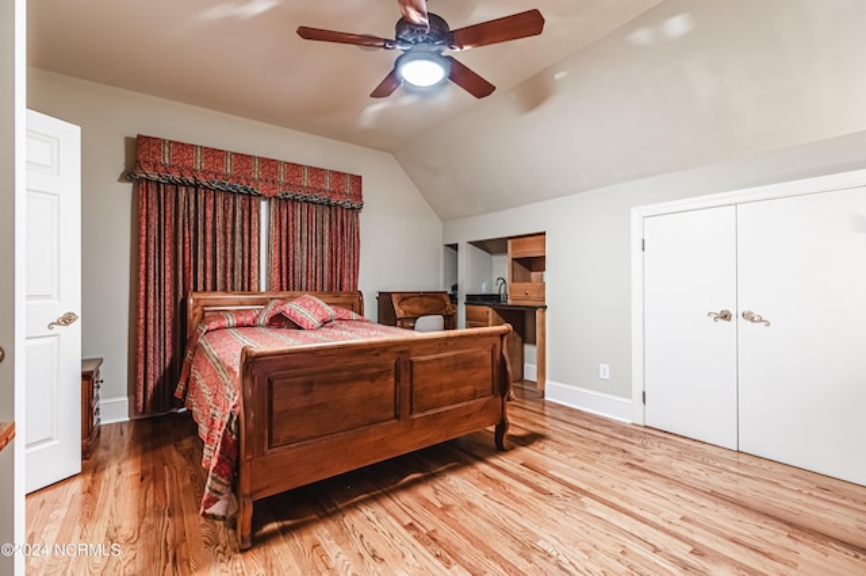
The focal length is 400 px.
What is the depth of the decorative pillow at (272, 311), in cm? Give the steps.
Endpoints: (280, 299), (258, 326)
Actual span ≈ 30.8 cm
Span in the image = √((280 − 258)² + (326 − 299)²) = 35 px
Distance = focal length × actual span / span in the image = 400 × 30.8 / 35 = 352.0 cm
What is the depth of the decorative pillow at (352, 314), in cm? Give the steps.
Endpoints: (335, 318), (372, 320)
Actual span ≈ 37.1 cm
Span in the image = √((372 − 335)² + (320 − 318)²) = 37 px
Distance = focal length × actual span / span in the image = 400 × 37.1 / 37 = 401.1 cm
